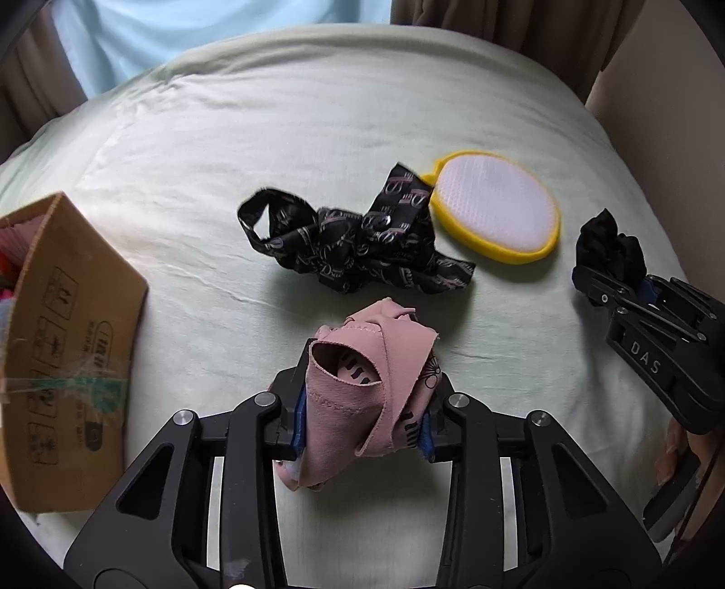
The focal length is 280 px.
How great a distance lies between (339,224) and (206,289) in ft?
0.331

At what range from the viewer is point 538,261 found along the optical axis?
0.185m

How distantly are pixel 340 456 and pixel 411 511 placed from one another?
0.252 feet

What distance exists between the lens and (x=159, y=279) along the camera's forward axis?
0.540 feet

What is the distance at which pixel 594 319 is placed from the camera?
0.540ft

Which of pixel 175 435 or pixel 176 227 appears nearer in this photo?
pixel 175 435

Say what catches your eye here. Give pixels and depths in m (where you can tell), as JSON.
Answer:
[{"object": "bed", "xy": [317, 136], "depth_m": 0.242}, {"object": "dark fabric", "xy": [609, 249]}, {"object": "black patterned scarf", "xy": [358, 245], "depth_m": 0.140}, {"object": "open cardboard box", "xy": [68, 349]}, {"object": "crumpled pink garment", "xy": [367, 390], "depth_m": 0.077}]

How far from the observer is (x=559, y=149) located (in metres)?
0.267

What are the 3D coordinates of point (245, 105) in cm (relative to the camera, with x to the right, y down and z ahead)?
(-14.6, -21.8, 27.6)

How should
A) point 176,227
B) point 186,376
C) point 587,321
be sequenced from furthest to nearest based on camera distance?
point 176,227
point 587,321
point 186,376

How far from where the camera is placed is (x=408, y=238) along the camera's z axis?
134mm

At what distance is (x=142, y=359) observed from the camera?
137 mm

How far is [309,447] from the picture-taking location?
7.8cm

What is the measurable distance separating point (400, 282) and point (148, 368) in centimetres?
16.9

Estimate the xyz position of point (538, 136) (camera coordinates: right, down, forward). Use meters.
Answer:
(0.228, -0.187, 0.274)

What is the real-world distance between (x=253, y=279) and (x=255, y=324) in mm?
31

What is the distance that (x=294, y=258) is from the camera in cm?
14.5

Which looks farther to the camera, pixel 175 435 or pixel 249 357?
pixel 249 357
